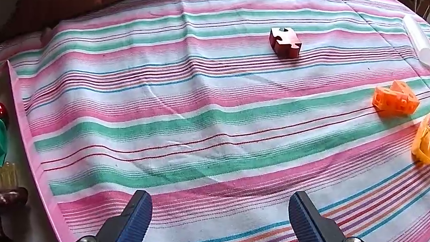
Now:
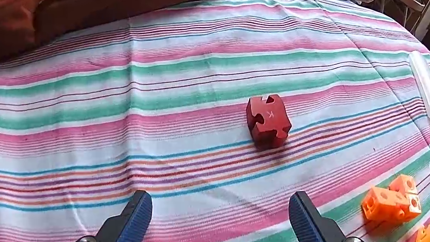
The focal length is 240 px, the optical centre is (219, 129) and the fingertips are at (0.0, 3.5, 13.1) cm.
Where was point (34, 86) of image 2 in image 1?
[106, 28]
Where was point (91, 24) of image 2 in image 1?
out of view
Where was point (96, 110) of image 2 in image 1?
[162, 37]
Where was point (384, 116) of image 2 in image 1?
[377, 52]
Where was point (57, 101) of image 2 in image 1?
[129, 34]
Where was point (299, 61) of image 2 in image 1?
[306, 16]
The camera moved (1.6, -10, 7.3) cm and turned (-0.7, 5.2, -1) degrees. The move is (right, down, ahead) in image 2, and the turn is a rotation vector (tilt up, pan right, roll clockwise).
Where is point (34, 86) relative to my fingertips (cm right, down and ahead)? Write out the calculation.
Match in image 1: (106, 28)
Lens distortion: too large to triangulate
Depth by eye ≈ 19.5 cm
Right of the camera ≈ -19.5 cm
Down from the camera ≈ -4.5 cm
From the fingertips = (right, down, depth) - fingertips = (-19.5, -4.5, 19.5) - (0.0, 3.5, 13.1) = (-19.5, -8.0, 6.4) cm
Would closing now pinch that exact spot? no
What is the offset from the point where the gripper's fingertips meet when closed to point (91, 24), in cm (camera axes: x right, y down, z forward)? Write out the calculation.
Match in image 1: out of view, so can't triangulate
Depth by eye ≈ 25.4 cm
Right of the camera ≈ -16.4 cm
Down from the camera ≈ -13.5 cm
From the fingertips = (right, down, depth) - fingertips = (-16.4, -13.5, 25.4) - (0.0, 3.5, 13.1) = (-16.4, -17.0, 12.3) cm
Would closing now pinch that exact spot? no
